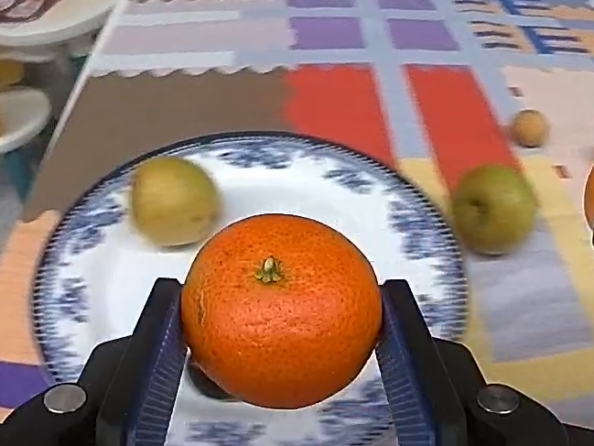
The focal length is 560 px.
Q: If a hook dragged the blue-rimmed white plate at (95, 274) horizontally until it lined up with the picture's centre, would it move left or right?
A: right
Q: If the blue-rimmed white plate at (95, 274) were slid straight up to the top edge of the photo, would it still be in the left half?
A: yes
